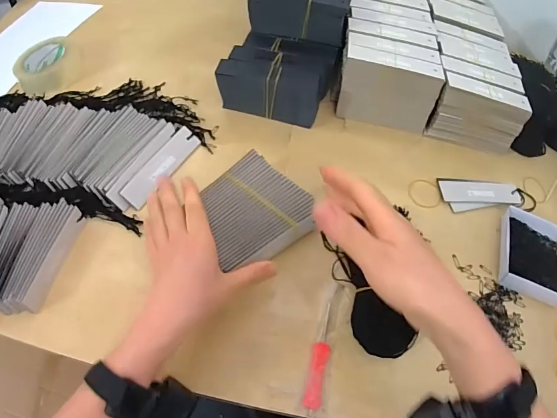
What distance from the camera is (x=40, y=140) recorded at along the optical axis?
48.5cm

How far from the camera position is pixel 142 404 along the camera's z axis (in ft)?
0.97

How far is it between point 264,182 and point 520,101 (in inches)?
14.49

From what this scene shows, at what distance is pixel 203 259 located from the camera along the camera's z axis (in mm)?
360

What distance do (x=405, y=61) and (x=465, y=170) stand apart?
16.6 centimetres

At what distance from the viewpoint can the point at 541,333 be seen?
16.01 inches

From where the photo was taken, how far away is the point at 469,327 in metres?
0.24

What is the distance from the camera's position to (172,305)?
0.33 m

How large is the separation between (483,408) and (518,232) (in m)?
0.31

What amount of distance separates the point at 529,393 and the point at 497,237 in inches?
11.26

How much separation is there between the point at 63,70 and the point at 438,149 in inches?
22.96

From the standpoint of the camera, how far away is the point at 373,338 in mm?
379

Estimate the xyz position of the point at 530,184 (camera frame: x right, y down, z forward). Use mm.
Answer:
(373, -54, 530)

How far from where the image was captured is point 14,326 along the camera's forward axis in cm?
37.7

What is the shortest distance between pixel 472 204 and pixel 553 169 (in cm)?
20.7

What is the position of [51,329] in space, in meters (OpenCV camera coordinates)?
(-0.242, 0.121, 0.376)

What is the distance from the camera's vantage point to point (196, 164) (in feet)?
1.67

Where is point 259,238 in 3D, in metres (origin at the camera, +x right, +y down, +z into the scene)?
(-0.019, 0.029, 0.409)
